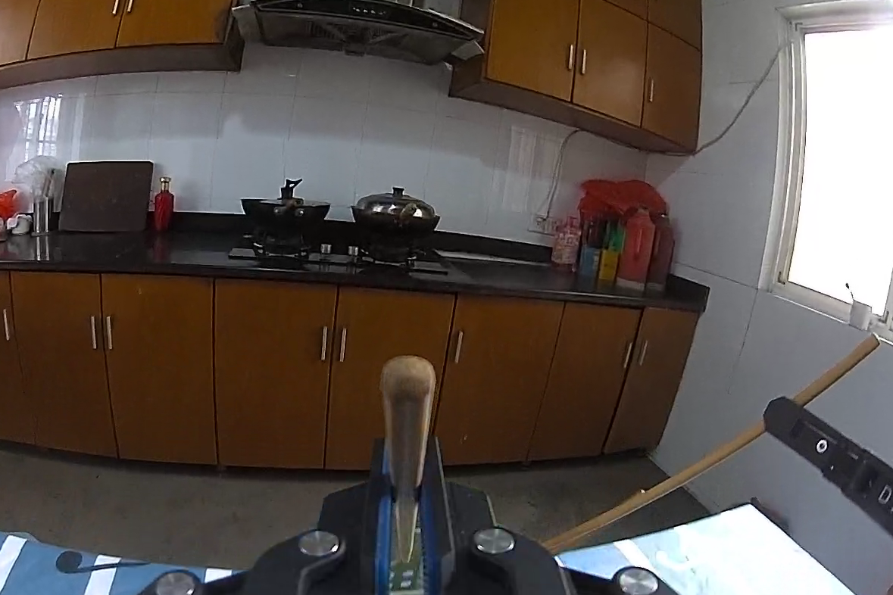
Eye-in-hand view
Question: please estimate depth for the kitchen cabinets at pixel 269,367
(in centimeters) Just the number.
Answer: 142.2

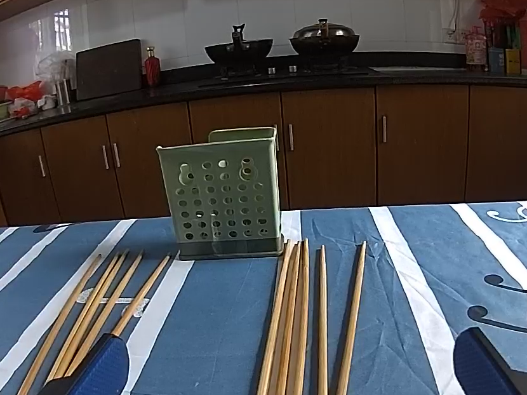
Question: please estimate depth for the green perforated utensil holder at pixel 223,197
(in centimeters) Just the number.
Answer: 44.0

